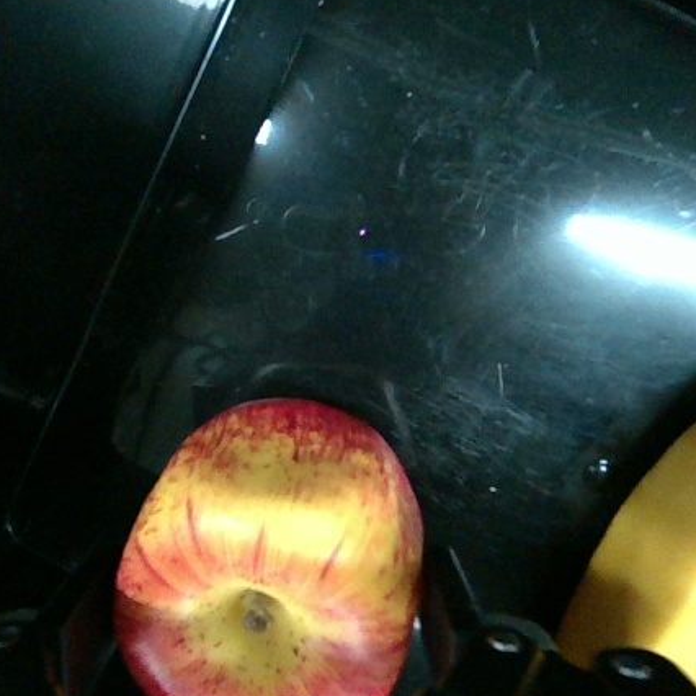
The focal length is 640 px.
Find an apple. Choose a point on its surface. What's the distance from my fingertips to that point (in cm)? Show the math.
Where the fingertips would meet: at (271, 594), depth: about 16.4 cm
Apple: at (270, 569), depth: about 12.2 cm
Forward = object depth - fingertip depth = 12.2 - 16.4 = -4.2 cm
Right of the fingertips: about 0.3 cm
Down from the fingertips: about -2.1 cm
Straight-line distance = sqrt(forward^2 + right^2 + down^2) = sqrt((-4.2)^2 + 0.3^2 + (-2.1)^2) = 4.7 cm
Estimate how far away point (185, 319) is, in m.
0.182
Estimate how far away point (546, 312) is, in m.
0.169
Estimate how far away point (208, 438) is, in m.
0.142
